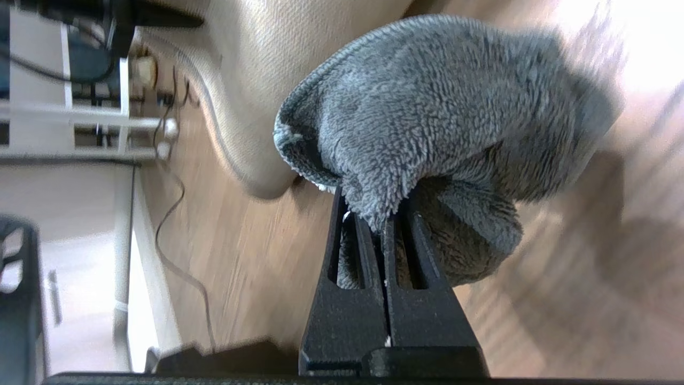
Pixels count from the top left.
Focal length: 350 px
Give the depth of pixel (576, 246) relative to the camera. In m, please. Use a full sentence. The estimated depth of pixel (576, 246) from the camera is 0.25 metres.
Please compare pixel (146, 262) and pixel (69, 237) and say which is nearer to the camera. Use a full sentence. Of pixel (146, 262) and pixel (69, 237), the shallower in depth is pixel (146, 262).
Say whether pixel (59, 39) sits closer to the lens than pixel (170, 322) does. yes
From where this photo was taken, how far away is pixel (173, 155)? In m, please. Use a full sentence. In this image, the depth of pixel (173, 155) is roughly 1.34 metres.
Can you tell how far pixel (577, 46) is from the camera? In m, please. Use a full sentence. From the look of it, pixel (577, 46) is 0.23 metres from the camera.
How far is pixel (173, 155) away from pixel (59, 39)? In m, please. Use a full sentence. The actual distance between pixel (173, 155) and pixel (59, 39) is close to 0.50 metres.
how far away is pixel (576, 246) from pixel (69, 237)
In m, please. Use a full sentence. The direct distance between pixel (69, 237) and pixel (576, 246) works out to 2.69 metres.
